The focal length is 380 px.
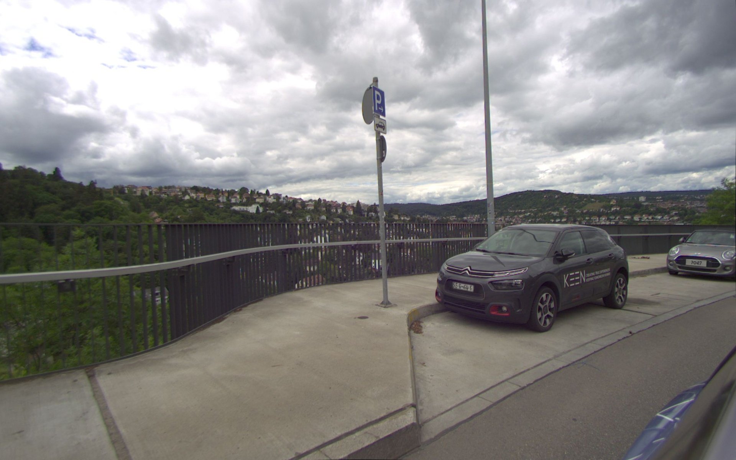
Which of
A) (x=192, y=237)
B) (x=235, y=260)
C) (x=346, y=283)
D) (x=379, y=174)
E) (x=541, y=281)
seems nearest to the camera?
(x=192, y=237)

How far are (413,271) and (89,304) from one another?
7.24 metres

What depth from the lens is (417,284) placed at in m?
8.11

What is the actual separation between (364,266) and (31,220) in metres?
6.37

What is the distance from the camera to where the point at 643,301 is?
297 inches

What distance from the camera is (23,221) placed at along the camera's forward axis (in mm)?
3357

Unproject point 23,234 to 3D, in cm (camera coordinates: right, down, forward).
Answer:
(-290, 7, 326)

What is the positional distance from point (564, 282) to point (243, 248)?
487 centimetres

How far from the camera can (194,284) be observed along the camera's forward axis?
4.75m

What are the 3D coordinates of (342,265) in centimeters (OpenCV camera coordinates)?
(-48, 86, 857)

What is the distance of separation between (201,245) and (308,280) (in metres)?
3.13

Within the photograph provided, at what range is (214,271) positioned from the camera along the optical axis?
209 inches

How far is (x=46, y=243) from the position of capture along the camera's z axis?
3.26 meters

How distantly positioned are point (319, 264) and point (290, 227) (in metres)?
1.14

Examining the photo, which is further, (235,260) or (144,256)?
(235,260)

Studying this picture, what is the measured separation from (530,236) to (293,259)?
4.59 m

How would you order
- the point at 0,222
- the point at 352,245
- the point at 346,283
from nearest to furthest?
1. the point at 0,222
2. the point at 346,283
3. the point at 352,245

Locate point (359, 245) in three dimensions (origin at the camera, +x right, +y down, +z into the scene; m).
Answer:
(-0.09, 0.45, 8.70)

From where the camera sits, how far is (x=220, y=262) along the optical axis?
5495 millimetres

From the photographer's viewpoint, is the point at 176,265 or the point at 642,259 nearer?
the point at 176,265

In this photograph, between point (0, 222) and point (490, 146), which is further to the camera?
point (490, 146)

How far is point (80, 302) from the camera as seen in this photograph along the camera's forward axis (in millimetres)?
7983

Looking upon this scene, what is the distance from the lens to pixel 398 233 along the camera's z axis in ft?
31.7
